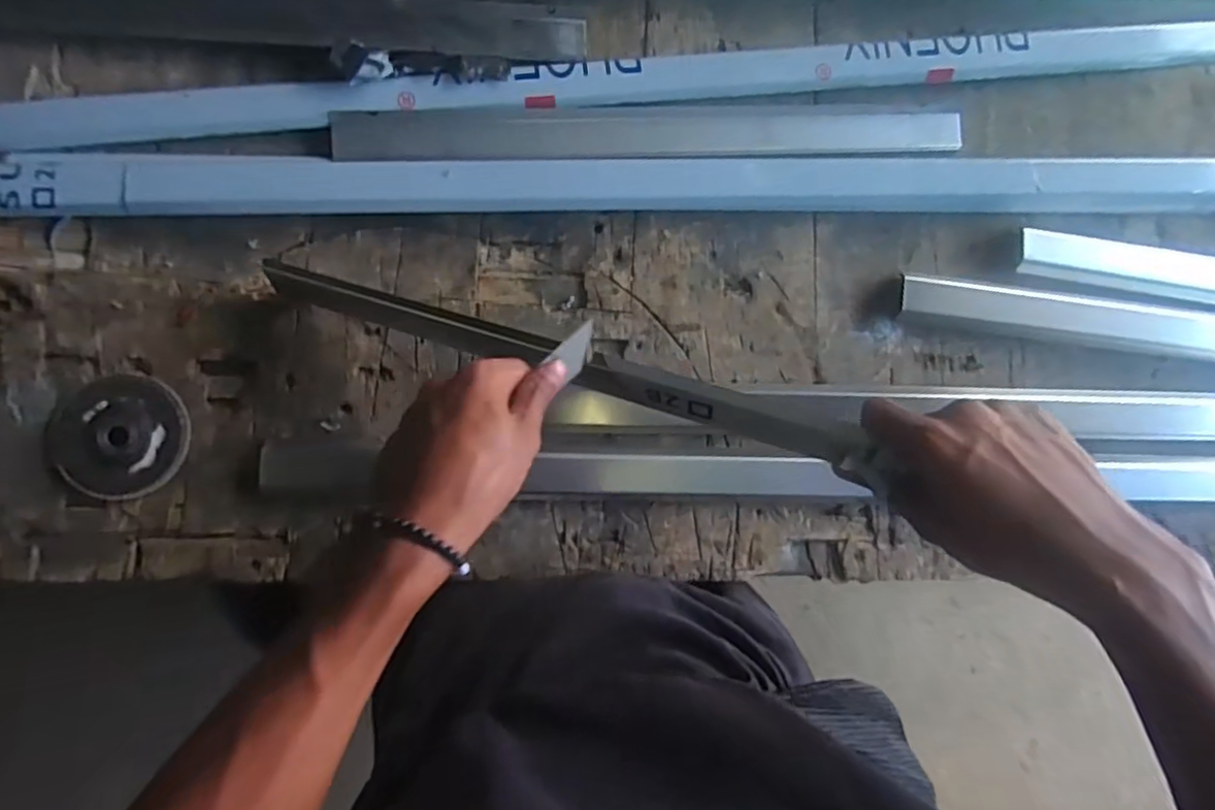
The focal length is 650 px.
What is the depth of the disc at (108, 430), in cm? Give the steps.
Endpoints: (44, 438), (191, 438)
True size ~ 11.4 cm
Size in the image = 191 - 44 = 147 px
Depth = focal length * true size / size in the image = 650 * 11.4 / 147 = 50.4 cm
